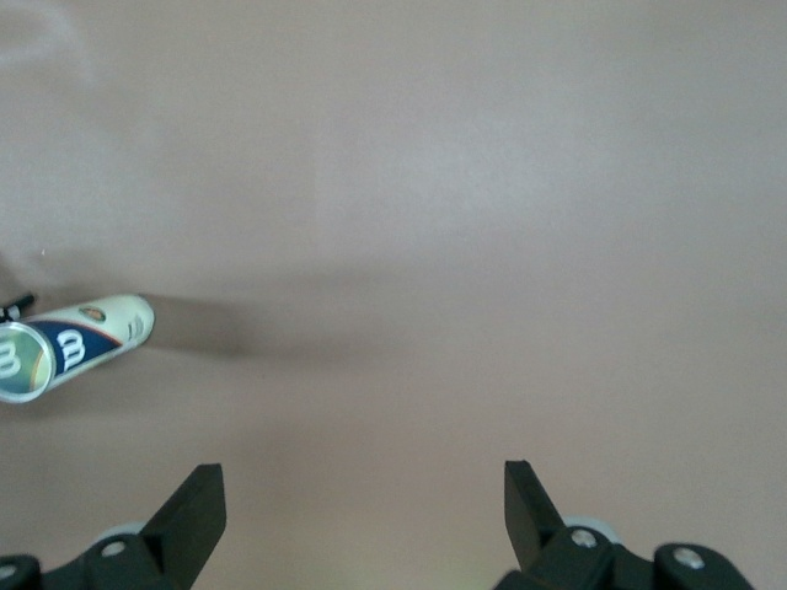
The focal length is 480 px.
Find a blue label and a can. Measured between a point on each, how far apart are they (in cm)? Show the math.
Blue label: at (78, 344), depth ≈ 48.6 cm
Can: at (51, 347), depth ≈ 45.0 cm
Gap in the image plane ≈ 0.2 cm
Depth gap = 48.6 - 45.0 = 3.6 cm
Straight-line distance = √(gap in the image plane² + depth gap²) = √(0.2² + 3.6²) = 3.6 cm
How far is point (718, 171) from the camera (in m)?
0.61
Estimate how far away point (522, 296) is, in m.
0.64
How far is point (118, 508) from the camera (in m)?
0.70
